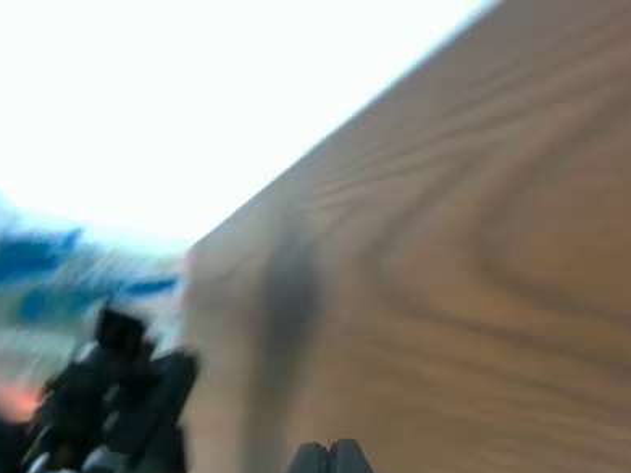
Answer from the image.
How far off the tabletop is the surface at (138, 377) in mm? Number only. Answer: 104
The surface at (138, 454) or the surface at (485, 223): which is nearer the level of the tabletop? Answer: surface at (485, 223)
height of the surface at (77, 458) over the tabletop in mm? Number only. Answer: 133
